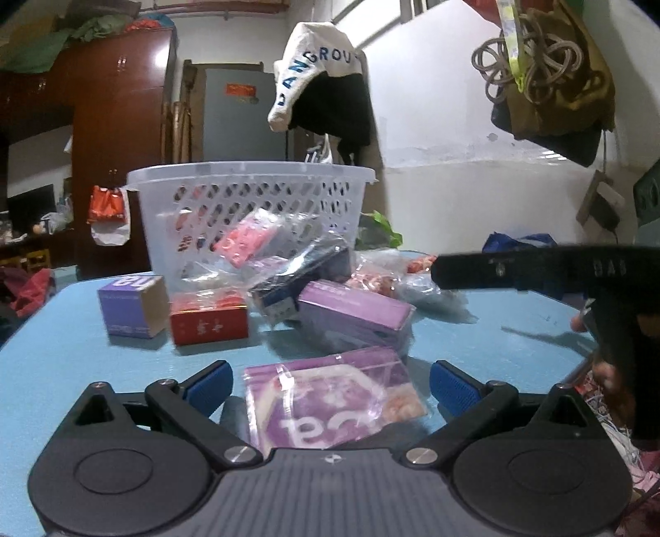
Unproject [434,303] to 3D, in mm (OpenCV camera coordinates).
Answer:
(95, 9, 269)

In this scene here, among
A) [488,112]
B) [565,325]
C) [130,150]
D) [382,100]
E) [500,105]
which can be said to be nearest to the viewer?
[565,325]

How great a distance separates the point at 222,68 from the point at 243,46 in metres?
0.338

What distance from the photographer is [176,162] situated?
7.163ft

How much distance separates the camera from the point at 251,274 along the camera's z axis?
277mm

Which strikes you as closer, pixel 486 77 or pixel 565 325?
pixel 565 325

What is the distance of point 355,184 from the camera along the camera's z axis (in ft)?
1.124

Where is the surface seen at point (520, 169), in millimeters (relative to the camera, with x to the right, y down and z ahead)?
(515, -337, 670)

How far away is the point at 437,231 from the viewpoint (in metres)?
1.028

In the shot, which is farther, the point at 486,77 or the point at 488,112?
the point at 488,112

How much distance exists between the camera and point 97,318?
231 mm

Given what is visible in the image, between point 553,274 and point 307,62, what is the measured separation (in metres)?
1.331

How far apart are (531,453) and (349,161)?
1466 mm

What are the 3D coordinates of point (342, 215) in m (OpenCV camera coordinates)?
(0.015, -0.091, 0.353)

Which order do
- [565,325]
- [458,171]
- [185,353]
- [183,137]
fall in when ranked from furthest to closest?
[183,137] > [458,171] > [565,325] > [185,353]

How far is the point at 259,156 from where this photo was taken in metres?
2.465

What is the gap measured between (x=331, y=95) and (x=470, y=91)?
651 millimetres

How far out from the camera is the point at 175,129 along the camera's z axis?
6.915 ft

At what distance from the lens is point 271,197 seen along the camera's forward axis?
0.980 ft

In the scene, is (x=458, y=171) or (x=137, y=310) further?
(x=458, y=171)

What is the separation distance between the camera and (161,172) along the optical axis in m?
0.227

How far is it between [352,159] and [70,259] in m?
2.193

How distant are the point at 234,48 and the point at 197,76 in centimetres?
48.0
